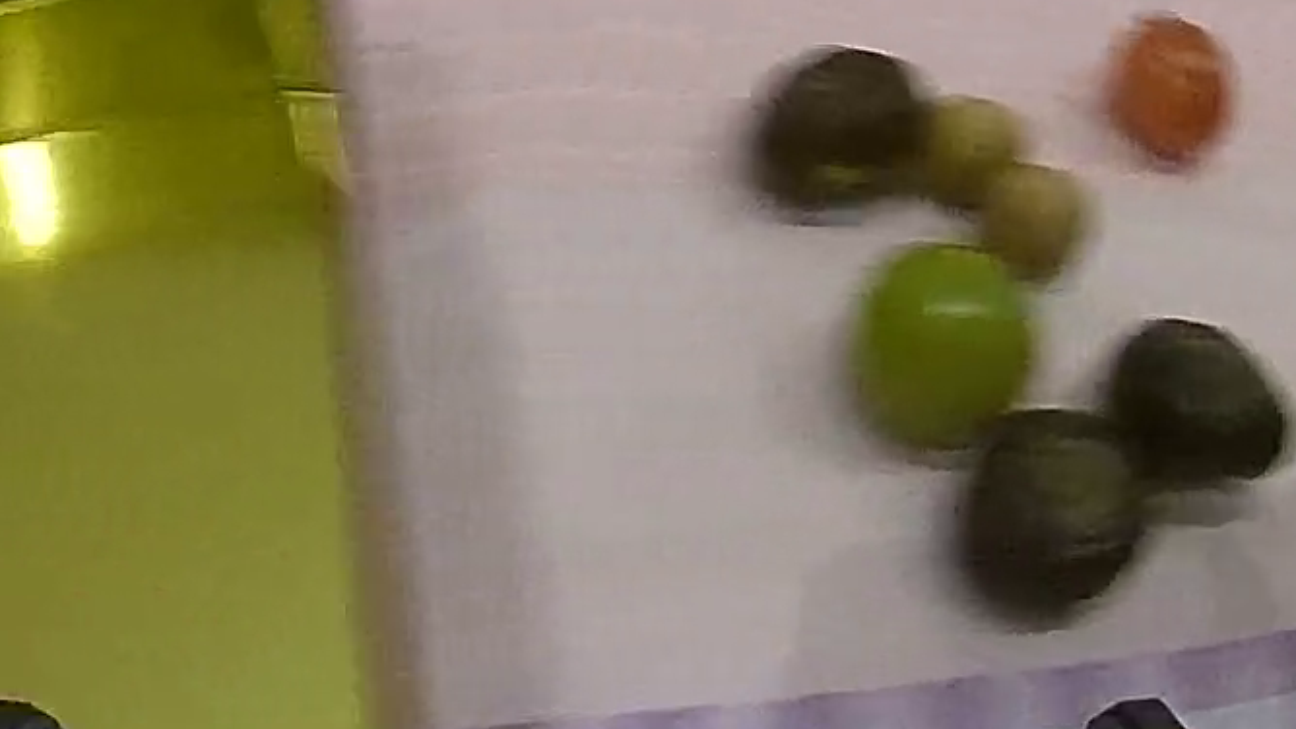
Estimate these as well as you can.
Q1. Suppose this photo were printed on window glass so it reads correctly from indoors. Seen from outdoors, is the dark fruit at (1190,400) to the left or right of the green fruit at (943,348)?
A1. left

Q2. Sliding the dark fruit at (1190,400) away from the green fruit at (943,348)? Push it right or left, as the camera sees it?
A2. right

